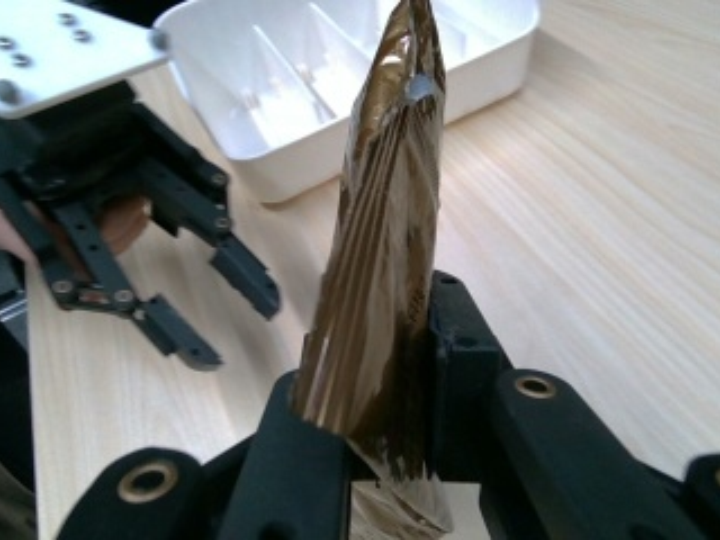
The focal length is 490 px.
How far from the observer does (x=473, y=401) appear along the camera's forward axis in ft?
0.247

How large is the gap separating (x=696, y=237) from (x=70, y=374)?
35.9 cm

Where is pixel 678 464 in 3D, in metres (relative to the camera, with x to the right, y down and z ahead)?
(0.129, 0.079, 0.201)

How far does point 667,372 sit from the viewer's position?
0.223 metres

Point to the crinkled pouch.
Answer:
(388, 226)

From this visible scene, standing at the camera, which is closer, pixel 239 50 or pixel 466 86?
pixel 466 86

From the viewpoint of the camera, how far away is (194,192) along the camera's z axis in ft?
0.738

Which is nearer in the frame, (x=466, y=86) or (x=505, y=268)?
(x=505, y=268)

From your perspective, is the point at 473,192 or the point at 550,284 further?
the point at 473,192

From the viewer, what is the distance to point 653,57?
14.08 inches

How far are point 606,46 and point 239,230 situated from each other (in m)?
0.308

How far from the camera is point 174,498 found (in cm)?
5.5

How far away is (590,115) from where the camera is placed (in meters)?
0.333

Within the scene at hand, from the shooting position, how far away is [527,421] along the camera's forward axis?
2.53 inches

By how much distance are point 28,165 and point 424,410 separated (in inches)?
7.60

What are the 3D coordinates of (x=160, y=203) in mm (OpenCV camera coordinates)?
(-94, -31, 227)

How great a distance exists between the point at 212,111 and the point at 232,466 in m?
0.362

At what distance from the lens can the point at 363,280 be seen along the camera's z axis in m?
0.064
